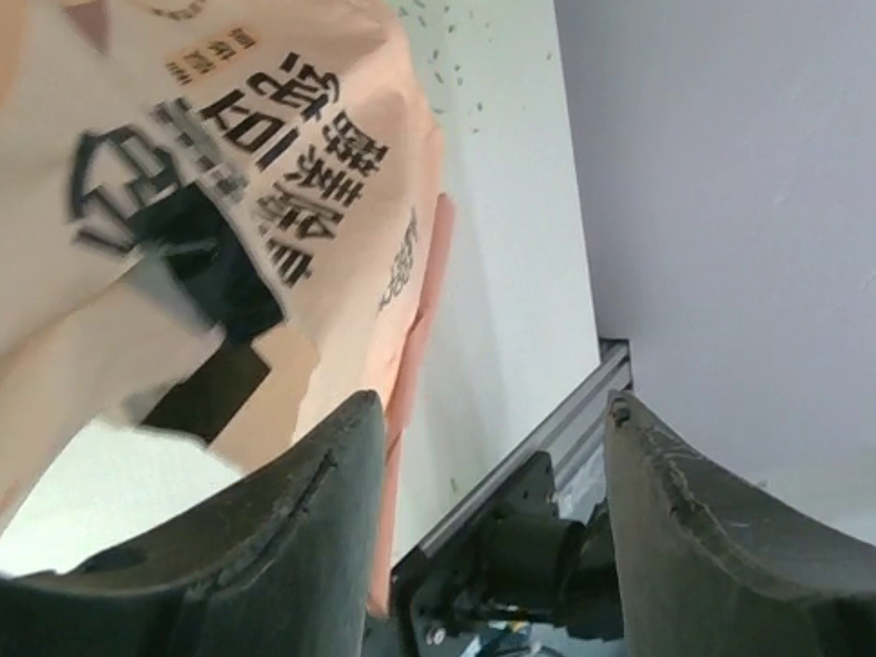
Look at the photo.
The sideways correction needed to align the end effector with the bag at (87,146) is 89 mm left.
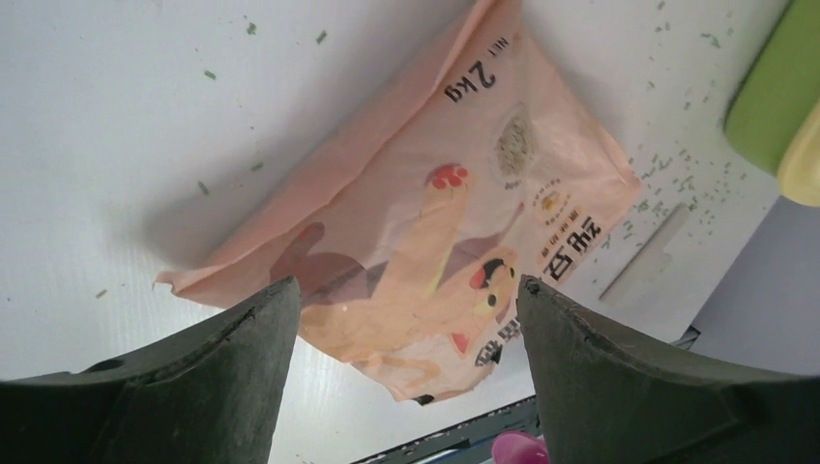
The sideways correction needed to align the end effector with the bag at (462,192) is 30 mm right.
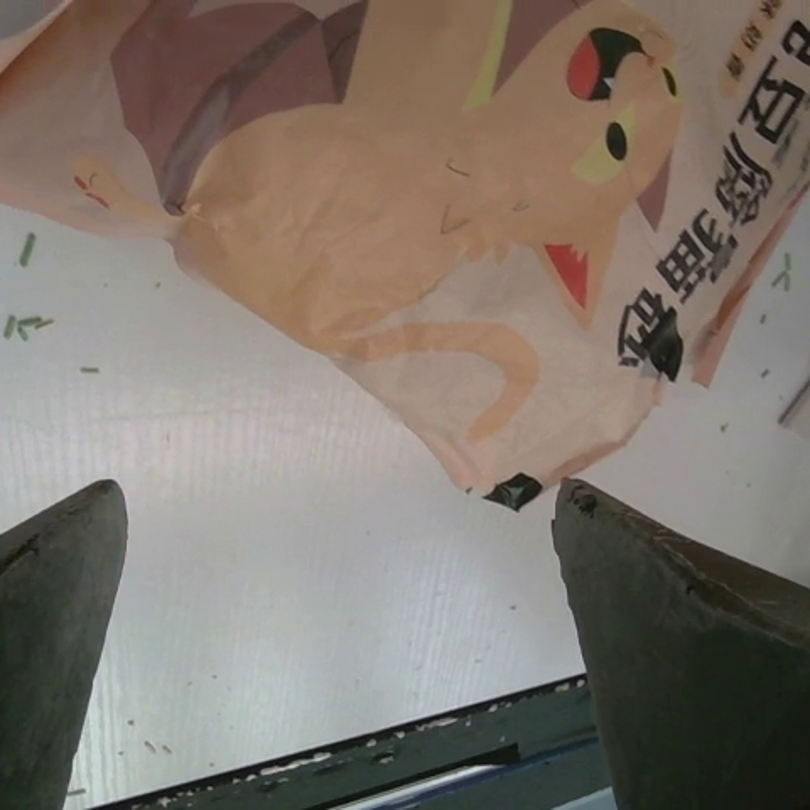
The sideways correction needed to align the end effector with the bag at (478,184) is 40 mm right.
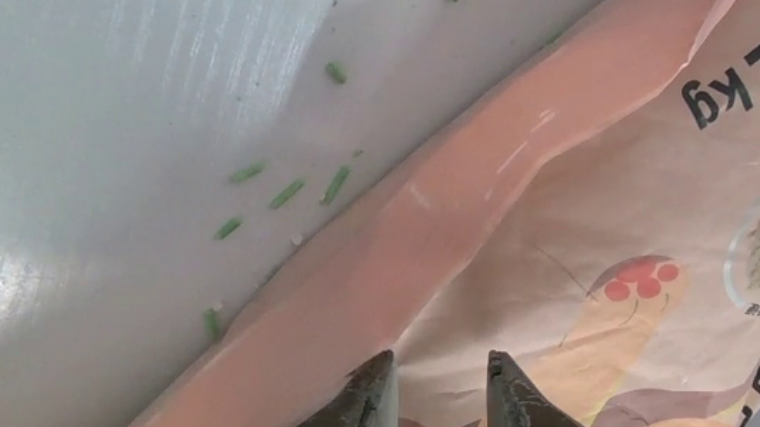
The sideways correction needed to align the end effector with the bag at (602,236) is 41 mm right.
